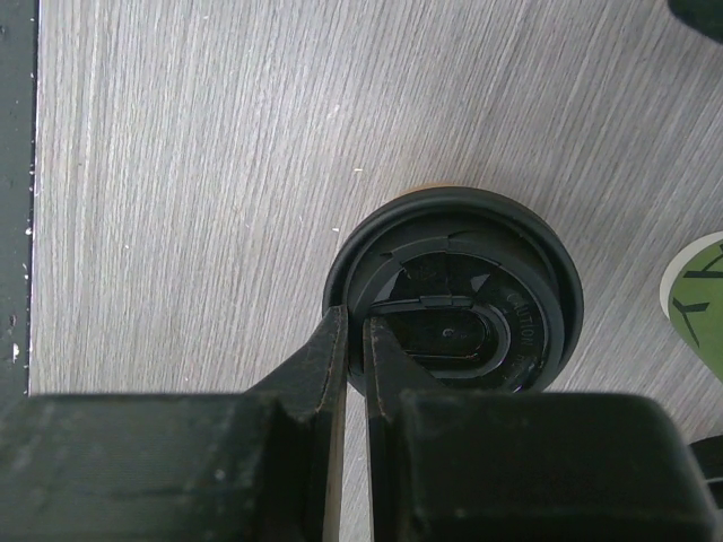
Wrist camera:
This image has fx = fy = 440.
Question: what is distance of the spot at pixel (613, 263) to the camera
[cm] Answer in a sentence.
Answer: The spot at pixel (613, 263) sits 23.5 cm from the camera.

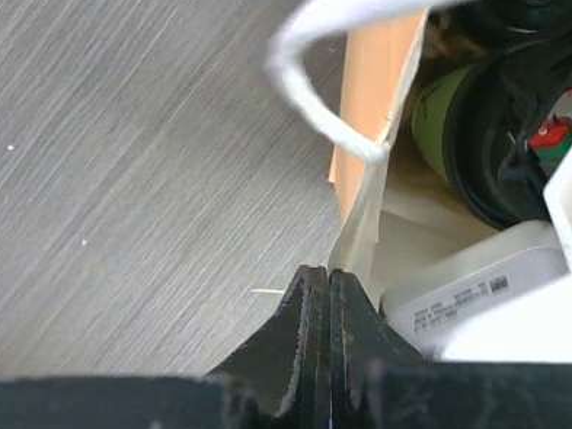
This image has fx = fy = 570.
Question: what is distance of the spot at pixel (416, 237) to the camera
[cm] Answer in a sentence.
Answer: The spot at pixel (416, 237) sits 36.6 cm from the camera.

